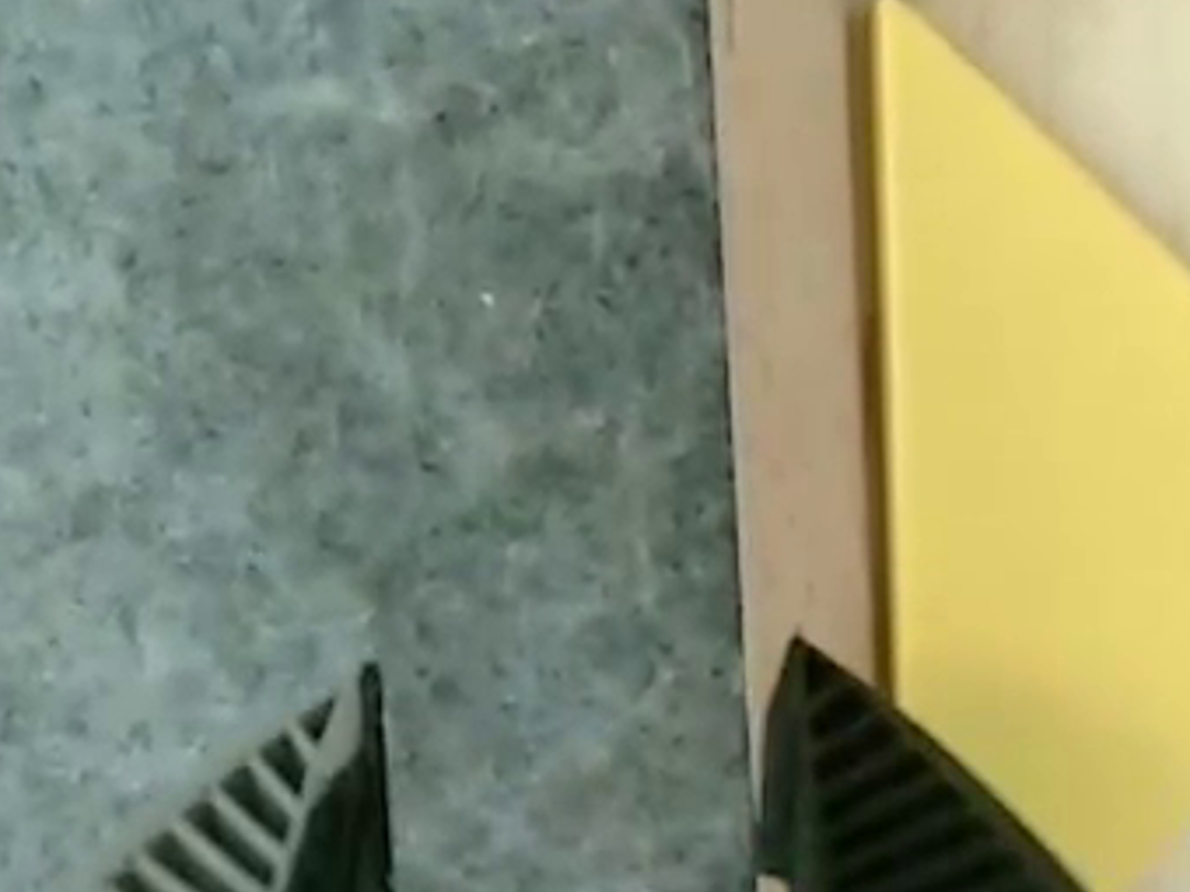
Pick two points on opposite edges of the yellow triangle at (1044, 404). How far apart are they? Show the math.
Actual size ≈ 3.5 cm
Endpoints: (886, 570), (1177, 267)
Apparent size = √((1177 − 886)² + (570 − 267)²) = 420 px
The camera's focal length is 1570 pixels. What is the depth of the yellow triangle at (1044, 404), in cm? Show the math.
Distance = focal length × actual size ÷ apparent size = 1570 × 3.5 ÷ 420 = 13.1 cm
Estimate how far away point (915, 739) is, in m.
0.116
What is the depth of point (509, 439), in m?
0.144
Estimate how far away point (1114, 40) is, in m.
0.138
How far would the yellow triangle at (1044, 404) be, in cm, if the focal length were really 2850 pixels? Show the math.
Distance = focal length × actual size ÷ apparent size = 2850 × 3.5 ÷ 420 = 23.8 cm
